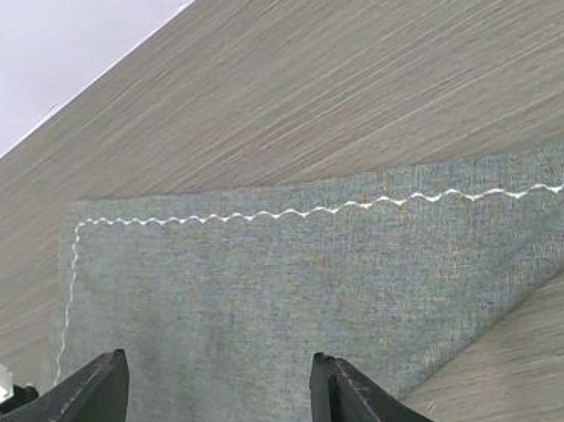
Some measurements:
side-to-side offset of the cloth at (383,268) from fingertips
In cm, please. About 9.3 cm to the right, I think.
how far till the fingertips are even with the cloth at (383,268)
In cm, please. Approximately 15.9 cm.
